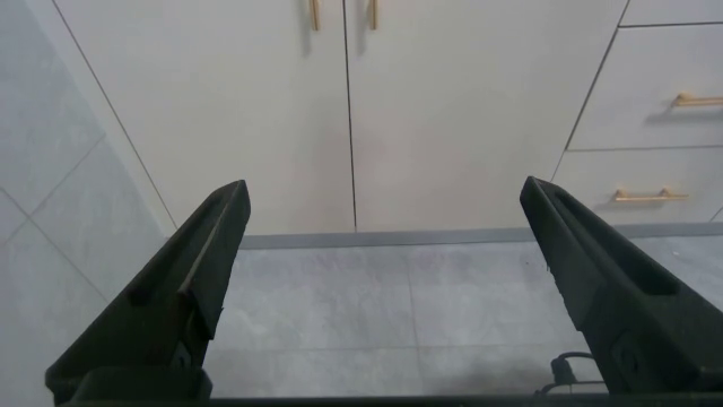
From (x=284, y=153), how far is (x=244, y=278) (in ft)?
1.29

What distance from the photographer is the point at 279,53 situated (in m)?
0.58

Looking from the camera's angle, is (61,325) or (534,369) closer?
(61,325)

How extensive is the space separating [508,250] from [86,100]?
38.32 inches

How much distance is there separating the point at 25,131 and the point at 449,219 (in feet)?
2.54

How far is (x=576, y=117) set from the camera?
2.211 ft

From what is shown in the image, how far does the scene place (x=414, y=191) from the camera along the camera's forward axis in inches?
31.45

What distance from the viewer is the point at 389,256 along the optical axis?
0.98 m

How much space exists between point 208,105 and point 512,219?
2.281 feet

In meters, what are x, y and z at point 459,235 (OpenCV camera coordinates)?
(0.262, 0.078, 0.982)

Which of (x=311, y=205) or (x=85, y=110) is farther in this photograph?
(x=311, y=205)

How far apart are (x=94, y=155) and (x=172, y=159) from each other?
0.12m

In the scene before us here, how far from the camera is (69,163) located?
1.915 feet

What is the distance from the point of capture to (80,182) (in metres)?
0.61

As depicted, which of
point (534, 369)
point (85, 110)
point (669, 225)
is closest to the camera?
point (85, 110)

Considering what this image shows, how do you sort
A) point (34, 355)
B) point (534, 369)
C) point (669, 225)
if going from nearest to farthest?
point (34, 355) → point (534, 369) → point (669, 225)

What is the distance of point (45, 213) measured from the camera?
53.6 cm

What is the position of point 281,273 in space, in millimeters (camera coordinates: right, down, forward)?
(-204, 171, 950)

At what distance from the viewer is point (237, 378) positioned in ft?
2.49

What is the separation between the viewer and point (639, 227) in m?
0.94

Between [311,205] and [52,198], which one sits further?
[311,205]

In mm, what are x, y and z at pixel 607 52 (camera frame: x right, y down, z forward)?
(399, -249, 591)

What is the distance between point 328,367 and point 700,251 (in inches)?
39.12
